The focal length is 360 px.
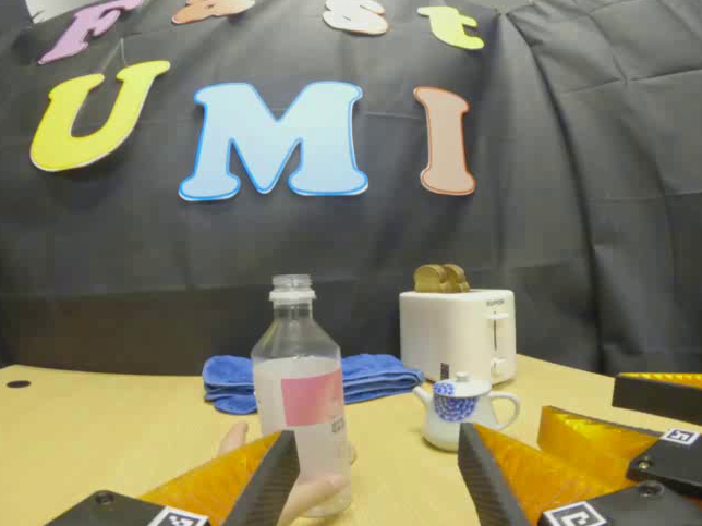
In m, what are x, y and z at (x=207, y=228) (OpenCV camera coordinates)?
(-0.275, -0.078, 0.627)

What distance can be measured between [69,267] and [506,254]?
979mm

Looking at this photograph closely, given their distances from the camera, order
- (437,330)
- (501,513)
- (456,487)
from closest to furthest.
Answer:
(501,513), (456,487), (437,330)

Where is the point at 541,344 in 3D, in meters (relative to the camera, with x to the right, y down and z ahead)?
(0.430, 0.206, 0.685)

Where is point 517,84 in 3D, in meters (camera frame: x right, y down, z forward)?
(0.421, -0.538, 0.720)

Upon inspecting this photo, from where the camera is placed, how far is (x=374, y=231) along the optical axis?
26.56 inches

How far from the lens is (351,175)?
2.115 feet

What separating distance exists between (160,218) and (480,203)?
0.659 meters

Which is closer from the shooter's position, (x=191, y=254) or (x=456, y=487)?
(x=456, y=487)

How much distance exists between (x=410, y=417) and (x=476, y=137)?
66.6 centimetres

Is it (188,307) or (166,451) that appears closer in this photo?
(166,451)

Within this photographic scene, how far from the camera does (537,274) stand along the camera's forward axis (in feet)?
2.276

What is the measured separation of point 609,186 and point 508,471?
942 mm

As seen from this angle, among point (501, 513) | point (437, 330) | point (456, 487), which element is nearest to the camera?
point (501, 513)

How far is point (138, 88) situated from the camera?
0.608m

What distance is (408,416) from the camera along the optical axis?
45.5cm

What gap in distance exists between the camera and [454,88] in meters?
0.705

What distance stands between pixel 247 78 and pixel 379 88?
290 mm

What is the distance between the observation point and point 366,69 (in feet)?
2.208

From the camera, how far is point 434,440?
349 mm

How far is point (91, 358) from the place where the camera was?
0.594 metres

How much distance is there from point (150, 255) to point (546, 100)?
3.376 feet

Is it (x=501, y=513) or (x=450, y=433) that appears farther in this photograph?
(x=450, y=433)
